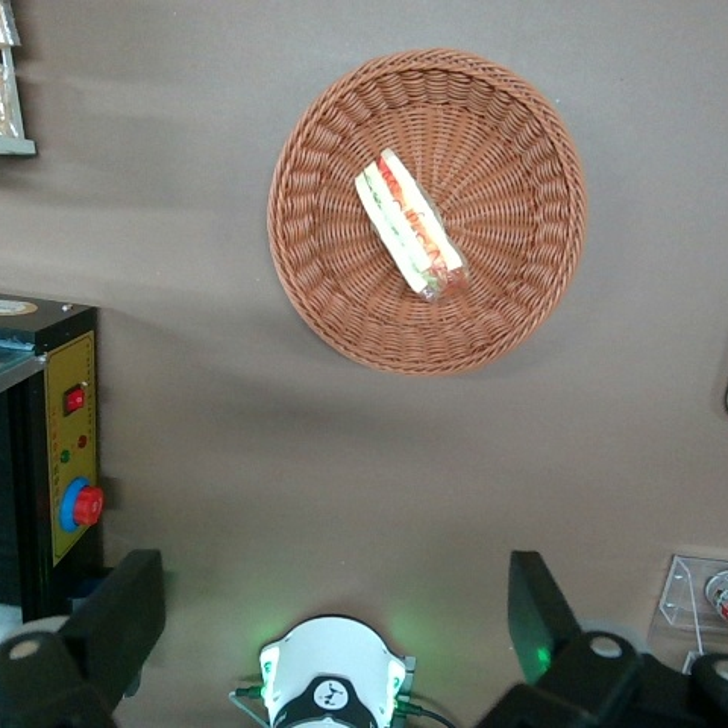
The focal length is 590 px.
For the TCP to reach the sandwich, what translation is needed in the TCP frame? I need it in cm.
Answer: right: 3.4 cm, up: 11.9 cm, forward: 36.8 cm
